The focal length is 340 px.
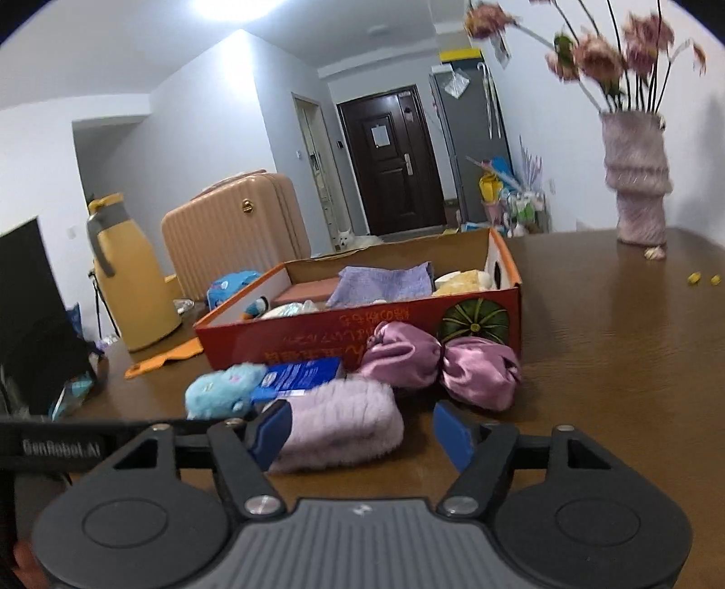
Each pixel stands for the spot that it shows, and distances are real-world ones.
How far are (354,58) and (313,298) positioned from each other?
4670 millimetres

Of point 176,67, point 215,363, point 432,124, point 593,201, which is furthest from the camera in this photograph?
point 432,124

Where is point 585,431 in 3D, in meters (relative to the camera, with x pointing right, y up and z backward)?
(0.141, -0.067, -0.173)

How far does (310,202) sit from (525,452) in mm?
3438

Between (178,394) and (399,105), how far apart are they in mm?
4799

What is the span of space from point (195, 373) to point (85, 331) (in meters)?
2.61

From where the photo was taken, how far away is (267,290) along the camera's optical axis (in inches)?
18.36

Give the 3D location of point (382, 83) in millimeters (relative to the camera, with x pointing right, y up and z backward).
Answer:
(255, 3381, -3775)

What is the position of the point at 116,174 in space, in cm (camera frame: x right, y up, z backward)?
(-294.5, 181.2, -289.1)

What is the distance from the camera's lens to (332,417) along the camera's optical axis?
0.20 meters

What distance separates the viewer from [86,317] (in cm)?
204.7

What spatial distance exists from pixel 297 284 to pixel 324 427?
13.86 inches

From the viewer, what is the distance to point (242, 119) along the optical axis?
2.40 meters

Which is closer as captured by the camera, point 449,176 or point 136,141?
point 136,141

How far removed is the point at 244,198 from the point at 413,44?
4441 mm

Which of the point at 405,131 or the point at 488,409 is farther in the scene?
the point at 405,131

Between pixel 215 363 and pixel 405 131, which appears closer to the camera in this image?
pixel 215 363

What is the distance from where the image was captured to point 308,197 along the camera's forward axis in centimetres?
316.9

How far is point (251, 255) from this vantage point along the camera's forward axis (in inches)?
24.48

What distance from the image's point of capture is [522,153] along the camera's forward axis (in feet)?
6.57

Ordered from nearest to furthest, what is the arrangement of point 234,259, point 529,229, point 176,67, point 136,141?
point 234,259, point 529,229, point 176,67, point 136,141

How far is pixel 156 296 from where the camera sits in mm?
560

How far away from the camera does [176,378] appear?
1.283ft
